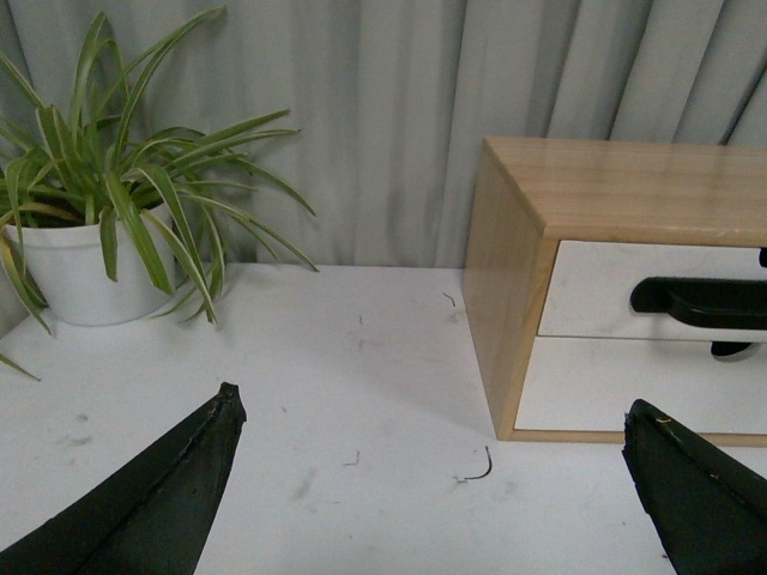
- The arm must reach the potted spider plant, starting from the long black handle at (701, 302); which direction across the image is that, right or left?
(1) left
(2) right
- (1)
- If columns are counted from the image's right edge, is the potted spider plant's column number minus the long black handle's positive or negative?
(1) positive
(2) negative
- (1)
